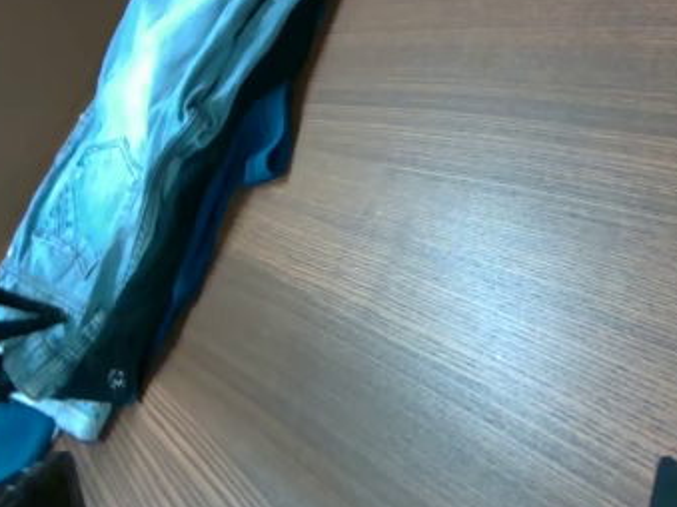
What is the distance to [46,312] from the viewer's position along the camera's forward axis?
0.508 meters

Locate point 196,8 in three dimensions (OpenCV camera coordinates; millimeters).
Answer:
(-127, -222, 594)

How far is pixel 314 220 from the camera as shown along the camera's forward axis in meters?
0.468

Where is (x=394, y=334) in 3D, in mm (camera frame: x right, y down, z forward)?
(33, 47, 378)

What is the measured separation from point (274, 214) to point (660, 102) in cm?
28.3

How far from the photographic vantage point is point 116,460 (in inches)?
20.07

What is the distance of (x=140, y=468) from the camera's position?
1.599 ft

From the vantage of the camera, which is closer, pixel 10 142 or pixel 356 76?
pixel 356 76

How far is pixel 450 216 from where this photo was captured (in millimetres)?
386

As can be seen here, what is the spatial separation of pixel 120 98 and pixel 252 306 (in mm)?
283

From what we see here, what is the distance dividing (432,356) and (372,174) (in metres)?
0.147

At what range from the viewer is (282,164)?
0.517 m

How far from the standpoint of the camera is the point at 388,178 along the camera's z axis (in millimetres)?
434

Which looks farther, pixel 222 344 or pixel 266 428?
pixel 222 344

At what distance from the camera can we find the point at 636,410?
0.895 ft

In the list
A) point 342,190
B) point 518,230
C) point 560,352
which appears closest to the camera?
point 560,352

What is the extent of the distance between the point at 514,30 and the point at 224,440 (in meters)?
0.330

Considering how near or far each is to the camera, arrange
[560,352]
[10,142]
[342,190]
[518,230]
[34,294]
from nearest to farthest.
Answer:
[560,352] < [518,230] < [342,190] < [34,294] < [10,142]

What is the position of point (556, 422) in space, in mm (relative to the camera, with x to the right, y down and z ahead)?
(101, 78, 294)

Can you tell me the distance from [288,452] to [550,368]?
0.173m

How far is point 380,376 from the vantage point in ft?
1.224

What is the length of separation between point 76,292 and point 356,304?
10.02 inches

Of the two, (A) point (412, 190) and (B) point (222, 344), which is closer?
(A) point (412, 190)
